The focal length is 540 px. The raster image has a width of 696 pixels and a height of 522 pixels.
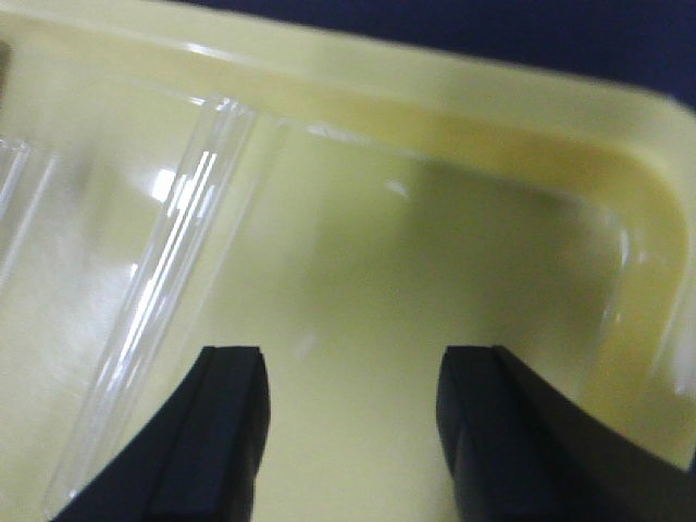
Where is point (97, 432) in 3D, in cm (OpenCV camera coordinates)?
(-11.0, 8.4, 24.1)

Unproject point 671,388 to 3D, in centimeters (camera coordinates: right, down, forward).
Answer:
(7.7, 3.5, 12.9)

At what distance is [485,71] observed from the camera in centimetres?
14.8

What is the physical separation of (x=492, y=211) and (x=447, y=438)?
0.091m

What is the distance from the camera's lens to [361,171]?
0.194 m

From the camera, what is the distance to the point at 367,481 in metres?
0.194

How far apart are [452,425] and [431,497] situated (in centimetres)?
10.0

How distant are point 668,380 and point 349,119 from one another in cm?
11.8

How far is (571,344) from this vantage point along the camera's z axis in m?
0.168

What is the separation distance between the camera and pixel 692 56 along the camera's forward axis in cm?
15.8

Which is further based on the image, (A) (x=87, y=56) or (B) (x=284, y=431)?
(A) (x=87, y=56)

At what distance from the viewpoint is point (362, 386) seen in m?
0.195

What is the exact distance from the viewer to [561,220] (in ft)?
0.551

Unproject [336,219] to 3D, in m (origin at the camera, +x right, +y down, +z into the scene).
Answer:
(-0.004, -0.009, 0.199)

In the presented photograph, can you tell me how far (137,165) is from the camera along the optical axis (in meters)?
0.238

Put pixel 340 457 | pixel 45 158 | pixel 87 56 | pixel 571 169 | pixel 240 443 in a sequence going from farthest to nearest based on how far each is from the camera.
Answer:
pixel 45 158
pixel 87 56
pixel 340 457
pixel 571 169
pixel 240 443

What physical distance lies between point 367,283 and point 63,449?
166mm

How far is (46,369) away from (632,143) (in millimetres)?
257

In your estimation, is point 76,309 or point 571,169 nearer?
point 571,169

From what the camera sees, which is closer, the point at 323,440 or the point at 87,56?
the point at 323,440

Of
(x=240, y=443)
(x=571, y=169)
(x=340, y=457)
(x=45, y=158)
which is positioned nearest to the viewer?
(x=240, y=443)

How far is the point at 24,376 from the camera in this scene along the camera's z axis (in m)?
0.259

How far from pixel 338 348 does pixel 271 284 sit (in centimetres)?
3.7
